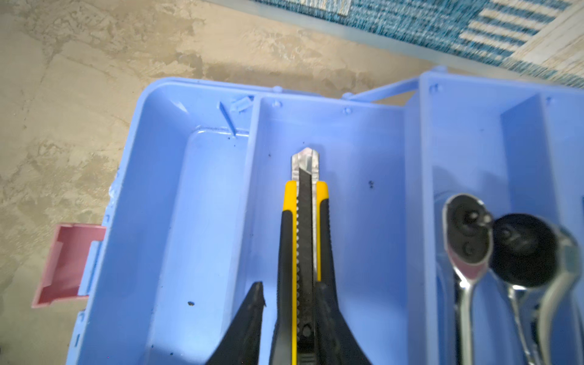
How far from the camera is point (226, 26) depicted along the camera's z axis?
0.853 ft

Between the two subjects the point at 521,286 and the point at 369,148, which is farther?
the point at 369,148

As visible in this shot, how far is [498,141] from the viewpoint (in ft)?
0.37

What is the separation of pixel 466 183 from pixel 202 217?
0.689 ft

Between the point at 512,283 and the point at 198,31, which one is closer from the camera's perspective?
the point at 512,283

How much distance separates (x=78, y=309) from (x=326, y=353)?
0.26m

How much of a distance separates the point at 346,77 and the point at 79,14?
35.0 cm

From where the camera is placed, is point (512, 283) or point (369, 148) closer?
point (512, 283)

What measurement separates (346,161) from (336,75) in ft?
0.48

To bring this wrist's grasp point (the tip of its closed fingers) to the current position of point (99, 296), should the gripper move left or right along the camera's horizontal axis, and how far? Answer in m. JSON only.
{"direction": "left", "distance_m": 0.122}

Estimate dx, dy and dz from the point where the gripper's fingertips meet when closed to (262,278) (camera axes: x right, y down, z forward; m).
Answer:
(-0.015, 0.007, 0.034)

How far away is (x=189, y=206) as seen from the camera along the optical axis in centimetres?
21.1

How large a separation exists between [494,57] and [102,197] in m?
0.49

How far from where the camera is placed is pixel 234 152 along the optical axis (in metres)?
0.22

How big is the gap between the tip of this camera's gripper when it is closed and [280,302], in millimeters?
8

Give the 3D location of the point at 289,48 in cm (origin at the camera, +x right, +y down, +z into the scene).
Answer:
(0.1, -15.1, 25.3)

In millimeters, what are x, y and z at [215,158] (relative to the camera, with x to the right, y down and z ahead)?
(-78, -21, 220)

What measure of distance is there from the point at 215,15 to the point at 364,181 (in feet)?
0.90

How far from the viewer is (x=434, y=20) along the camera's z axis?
0.25 meters

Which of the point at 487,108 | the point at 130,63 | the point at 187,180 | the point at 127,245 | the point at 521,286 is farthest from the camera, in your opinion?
the point at 130,63

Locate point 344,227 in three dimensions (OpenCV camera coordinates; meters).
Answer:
(0.036, 0.029, 0.134)

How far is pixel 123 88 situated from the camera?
243mm

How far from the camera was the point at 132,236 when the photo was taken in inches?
6.20

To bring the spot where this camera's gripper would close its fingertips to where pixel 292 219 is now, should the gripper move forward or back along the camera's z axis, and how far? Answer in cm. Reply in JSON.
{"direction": "forward", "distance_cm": 2.1}

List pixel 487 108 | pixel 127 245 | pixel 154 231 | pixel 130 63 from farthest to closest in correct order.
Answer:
pixel 130 63 → pixel 154 231 → pixel 127 245 → pixel 487 108

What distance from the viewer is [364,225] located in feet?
0.44

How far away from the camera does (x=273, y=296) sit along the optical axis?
0.414 feet
